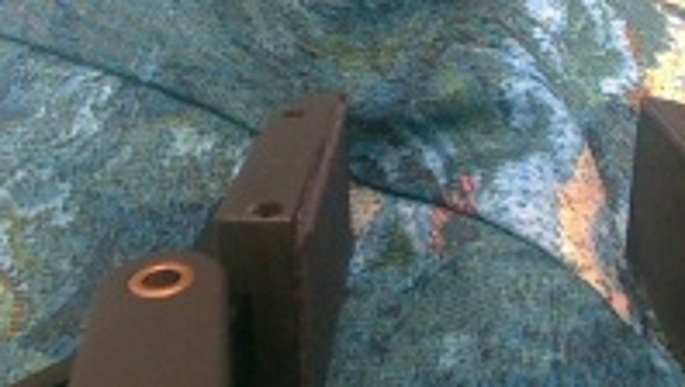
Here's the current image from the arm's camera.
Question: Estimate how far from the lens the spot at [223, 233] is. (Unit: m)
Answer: 0.074 m

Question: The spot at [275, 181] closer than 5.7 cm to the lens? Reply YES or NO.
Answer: NO

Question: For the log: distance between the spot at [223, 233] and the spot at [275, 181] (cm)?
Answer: 0.9 cm

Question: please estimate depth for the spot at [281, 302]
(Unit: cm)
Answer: 7.4 cm

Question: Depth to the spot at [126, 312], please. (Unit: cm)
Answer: 6.7 cm

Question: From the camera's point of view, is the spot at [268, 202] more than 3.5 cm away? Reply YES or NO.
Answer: YES

